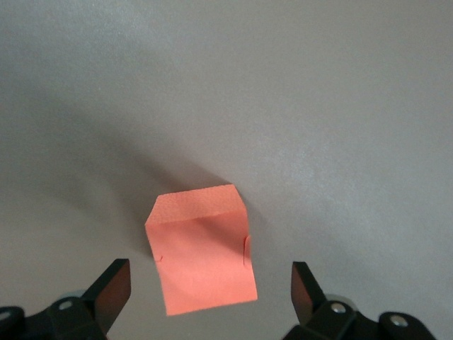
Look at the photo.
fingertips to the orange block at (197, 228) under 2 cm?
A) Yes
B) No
B)
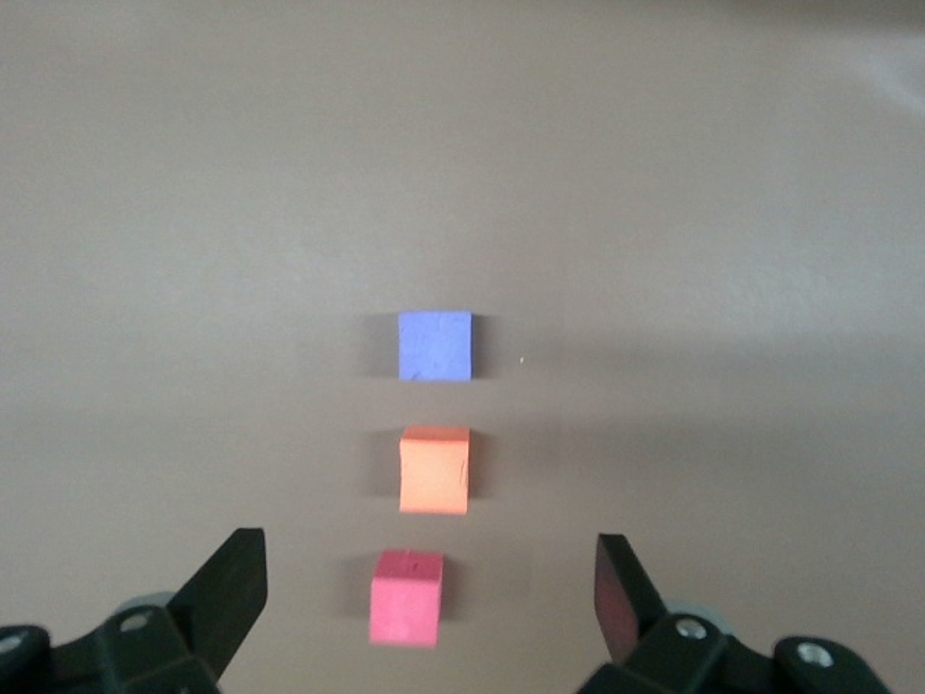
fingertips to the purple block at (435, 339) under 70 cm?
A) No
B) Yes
B)
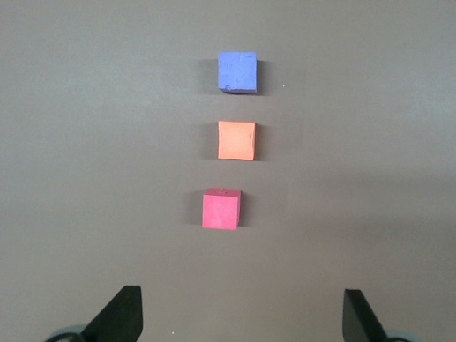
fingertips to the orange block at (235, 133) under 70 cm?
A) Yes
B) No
A)
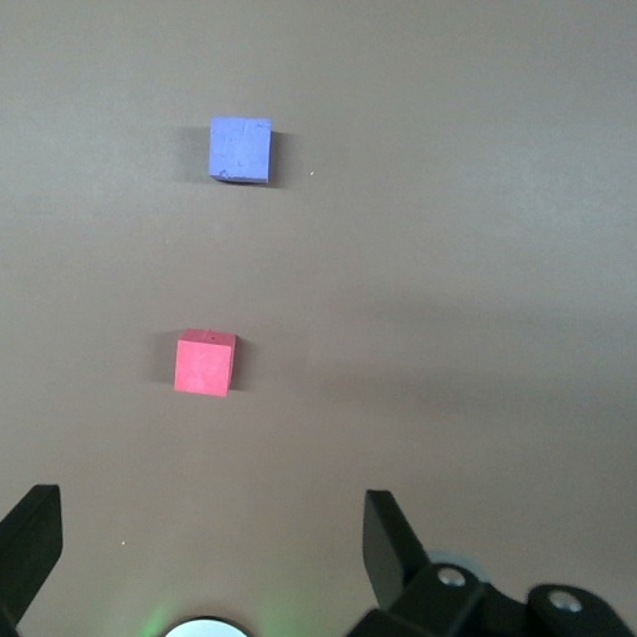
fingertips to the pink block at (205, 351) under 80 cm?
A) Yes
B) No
A)
